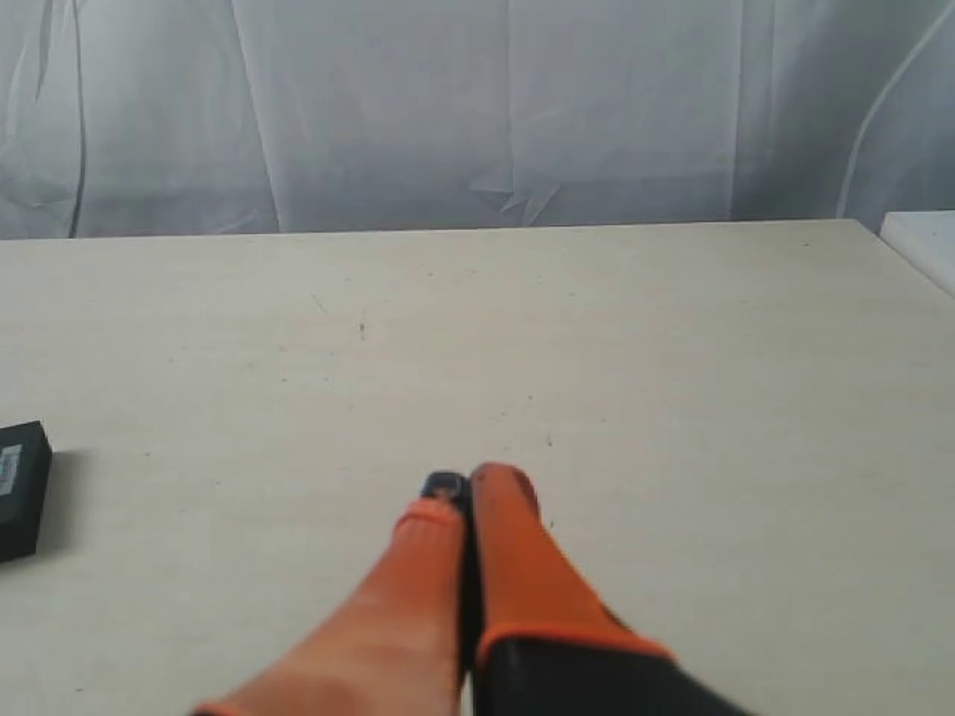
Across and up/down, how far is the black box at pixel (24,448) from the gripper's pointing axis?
9.3 inches to the left and 5.0 inches down
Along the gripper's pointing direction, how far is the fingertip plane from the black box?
9.8 inches
